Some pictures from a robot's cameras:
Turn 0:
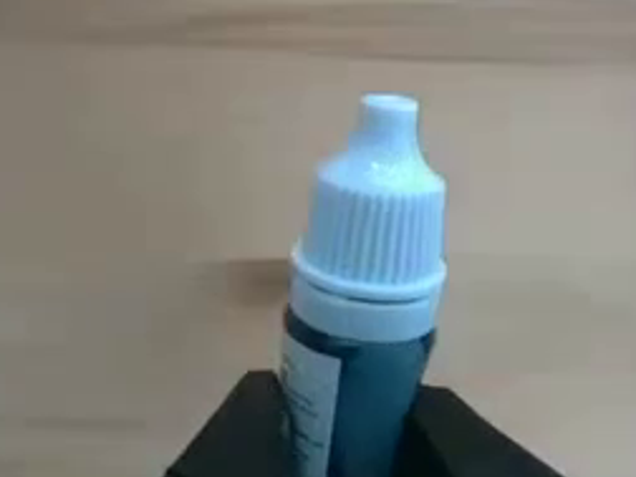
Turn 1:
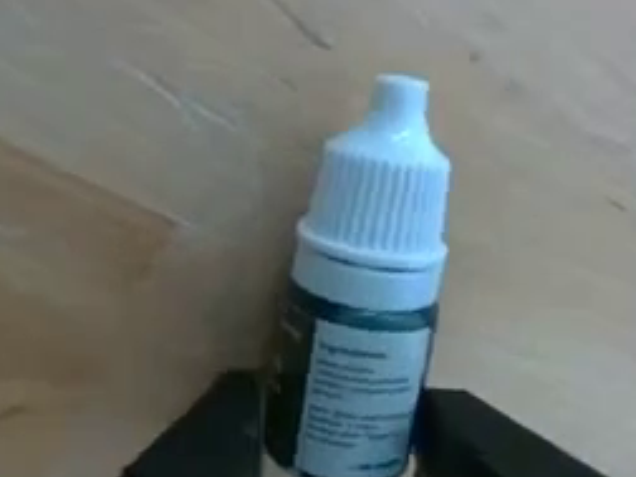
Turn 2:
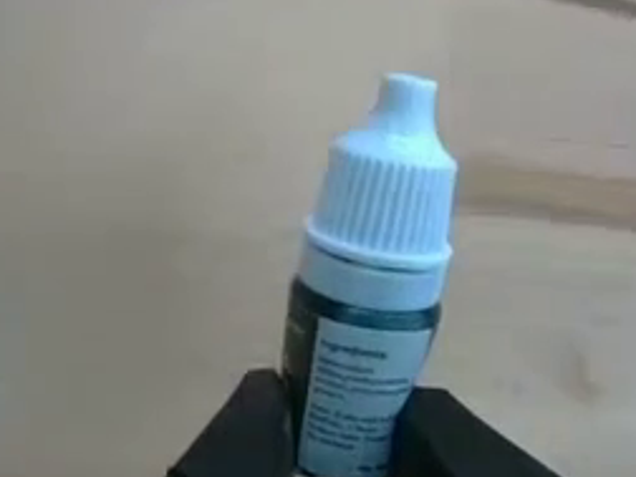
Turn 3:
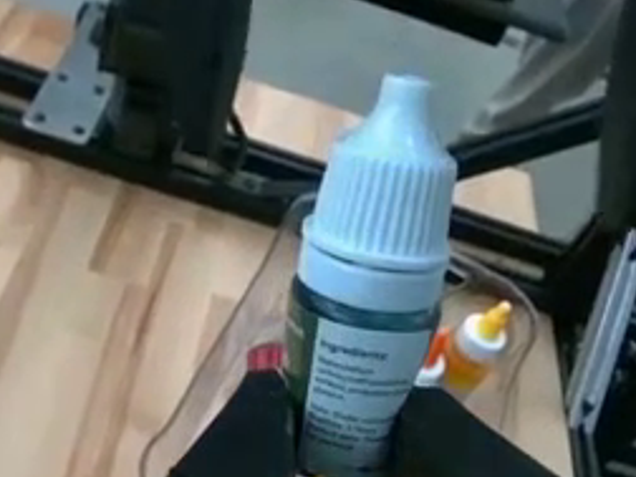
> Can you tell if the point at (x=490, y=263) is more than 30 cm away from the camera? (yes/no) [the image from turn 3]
Yes.
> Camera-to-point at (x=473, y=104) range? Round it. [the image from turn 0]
The z-distance from the camera to the point at (x=473, y=104) is 15 cm.
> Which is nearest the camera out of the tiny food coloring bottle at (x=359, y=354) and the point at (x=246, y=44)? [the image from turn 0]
Looking at the tiny food coloring bottle at (x=359, y=354) and the point at (x=246, y=44), the camera sits closer to the tiny food coloring bottle at (x=359, y=354).
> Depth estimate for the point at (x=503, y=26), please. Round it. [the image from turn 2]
The z-distance from the camera to the point at (x=503, y=26) is 16 cm.
